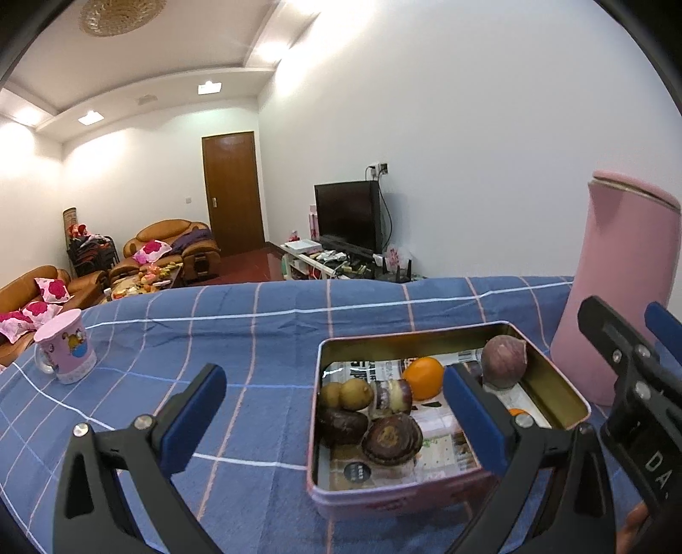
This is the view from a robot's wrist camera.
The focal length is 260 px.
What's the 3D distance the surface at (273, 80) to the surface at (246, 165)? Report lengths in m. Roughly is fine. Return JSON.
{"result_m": 1.5}
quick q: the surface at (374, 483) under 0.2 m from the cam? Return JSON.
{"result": true}
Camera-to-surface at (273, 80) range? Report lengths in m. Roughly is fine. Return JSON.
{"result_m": 2.7}
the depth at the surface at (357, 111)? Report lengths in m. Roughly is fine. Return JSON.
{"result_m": 1.5}
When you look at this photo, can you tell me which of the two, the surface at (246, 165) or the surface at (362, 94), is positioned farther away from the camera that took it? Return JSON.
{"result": "surface at (246, 165)"}
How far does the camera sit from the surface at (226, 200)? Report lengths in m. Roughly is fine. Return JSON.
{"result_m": 3.8}
